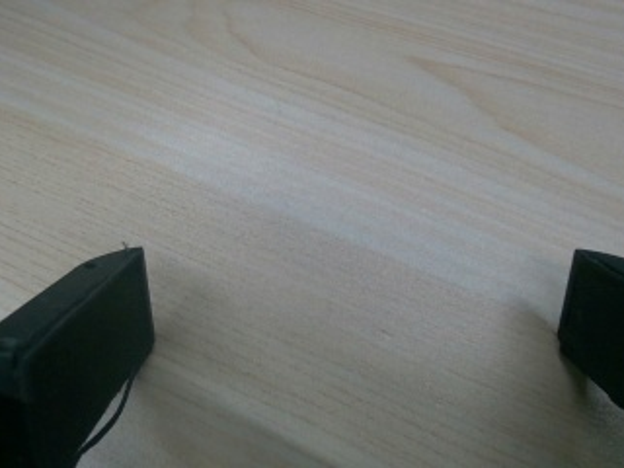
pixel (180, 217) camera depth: 0.112 metres
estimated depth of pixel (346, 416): 0.090 metres
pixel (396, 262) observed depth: 0.106 metres
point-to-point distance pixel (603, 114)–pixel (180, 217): 0.128 metres
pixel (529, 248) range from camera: 0.107 metres
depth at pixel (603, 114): 0.127 metres
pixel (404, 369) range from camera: 0.094 metres
